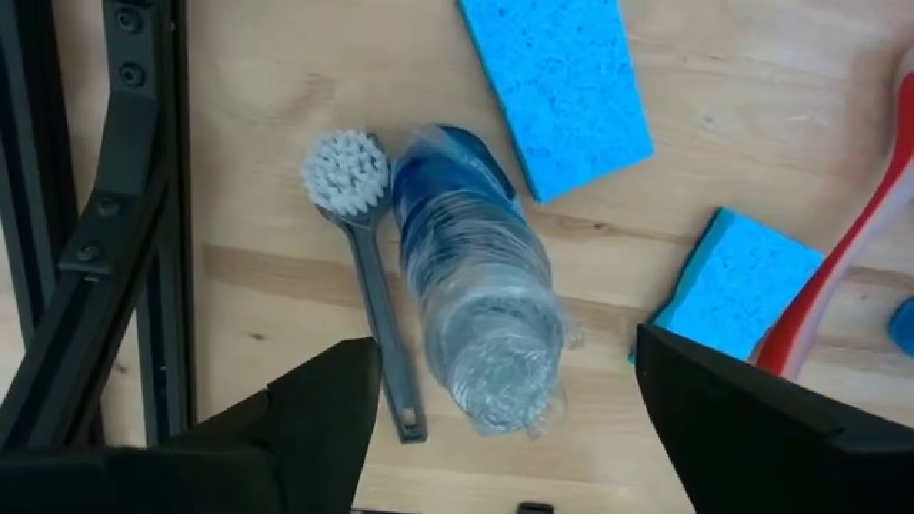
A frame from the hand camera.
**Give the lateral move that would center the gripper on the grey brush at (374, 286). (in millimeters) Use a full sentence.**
Measured left/right from the fingertips, the grey brush at (374, 286) sits 56 mm to the left.

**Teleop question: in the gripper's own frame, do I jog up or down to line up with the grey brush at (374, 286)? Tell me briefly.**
Move down.

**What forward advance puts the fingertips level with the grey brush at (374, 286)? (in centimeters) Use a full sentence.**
Along the gripper's pointing direction, the grey brush at (374, 286) lies ahead of the fingertips by 12.8 cm.

